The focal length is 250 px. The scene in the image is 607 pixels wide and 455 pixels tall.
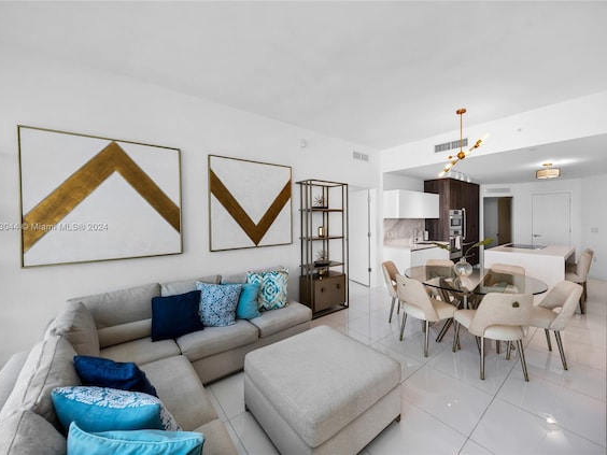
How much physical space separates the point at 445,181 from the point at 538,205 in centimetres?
304

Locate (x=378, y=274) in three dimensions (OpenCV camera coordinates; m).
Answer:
(1.60, 1.00, 5.24)

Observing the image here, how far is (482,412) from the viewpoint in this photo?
1868mm

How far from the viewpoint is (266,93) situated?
2.98m

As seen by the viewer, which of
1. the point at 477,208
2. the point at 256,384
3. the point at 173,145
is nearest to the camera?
the point at 256,384

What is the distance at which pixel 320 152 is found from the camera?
4.26m

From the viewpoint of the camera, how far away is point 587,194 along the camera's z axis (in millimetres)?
5588

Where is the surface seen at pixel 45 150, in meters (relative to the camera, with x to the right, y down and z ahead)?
(-2.28, -0.69, 2.35)

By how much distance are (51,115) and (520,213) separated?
31.0ft

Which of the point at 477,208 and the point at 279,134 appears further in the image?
the point at 477,208

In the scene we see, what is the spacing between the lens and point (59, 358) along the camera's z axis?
4.33 ft

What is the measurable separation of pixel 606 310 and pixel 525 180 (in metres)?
3.72

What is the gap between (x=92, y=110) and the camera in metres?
2.55

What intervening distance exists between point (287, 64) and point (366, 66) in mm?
762

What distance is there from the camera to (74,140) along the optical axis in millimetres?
2450

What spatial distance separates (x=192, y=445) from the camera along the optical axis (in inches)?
34.3

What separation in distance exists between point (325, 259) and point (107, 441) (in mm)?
3634

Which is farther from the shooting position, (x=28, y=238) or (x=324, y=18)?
(x=28, y=238)

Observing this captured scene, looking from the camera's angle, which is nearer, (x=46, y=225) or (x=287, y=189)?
(x=46, y=225)

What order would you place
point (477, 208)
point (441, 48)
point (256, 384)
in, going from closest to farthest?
point (256, 384), point (441, 48), point (477, 208)

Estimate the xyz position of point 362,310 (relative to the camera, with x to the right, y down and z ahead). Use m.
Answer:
(0.96, 1.34, 4.02)

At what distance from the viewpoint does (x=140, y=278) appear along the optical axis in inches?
110

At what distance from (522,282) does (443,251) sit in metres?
2.83
